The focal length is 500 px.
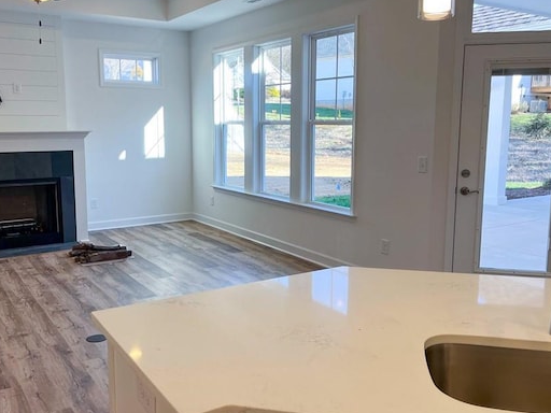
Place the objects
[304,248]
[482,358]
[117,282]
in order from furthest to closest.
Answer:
[304,248] → [117,282] → [482,358]

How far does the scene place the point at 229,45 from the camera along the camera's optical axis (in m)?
6.09

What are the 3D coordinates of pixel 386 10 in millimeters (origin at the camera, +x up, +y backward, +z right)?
(1602, -4105, 906)

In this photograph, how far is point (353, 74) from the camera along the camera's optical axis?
14.9 feet

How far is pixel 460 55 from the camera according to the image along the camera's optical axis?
3.73 m

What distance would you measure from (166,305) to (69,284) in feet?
11.0

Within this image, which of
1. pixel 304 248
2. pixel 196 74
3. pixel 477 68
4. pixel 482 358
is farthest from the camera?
pixel 196 74

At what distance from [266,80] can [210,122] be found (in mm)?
1245

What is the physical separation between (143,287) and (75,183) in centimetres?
222

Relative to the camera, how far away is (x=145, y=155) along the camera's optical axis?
6818mm

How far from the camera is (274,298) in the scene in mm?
1569

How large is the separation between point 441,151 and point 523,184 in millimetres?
633

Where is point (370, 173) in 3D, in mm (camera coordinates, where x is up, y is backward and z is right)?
(289, -4443, 833)

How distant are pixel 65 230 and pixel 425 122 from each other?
14.0 ft

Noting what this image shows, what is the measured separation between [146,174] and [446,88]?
4.35 meters

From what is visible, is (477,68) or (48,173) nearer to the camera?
(477,68)

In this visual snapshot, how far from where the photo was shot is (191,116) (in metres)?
7.11

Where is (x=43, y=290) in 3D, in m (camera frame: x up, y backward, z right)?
(-0.73, -4.26, -1.99)

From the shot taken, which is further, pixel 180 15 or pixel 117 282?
pixel 180 15

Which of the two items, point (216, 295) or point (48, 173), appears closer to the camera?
point (216, 295)

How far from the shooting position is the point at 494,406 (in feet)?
4.66

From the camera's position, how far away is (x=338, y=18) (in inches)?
180

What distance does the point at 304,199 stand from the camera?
5282 millimetres
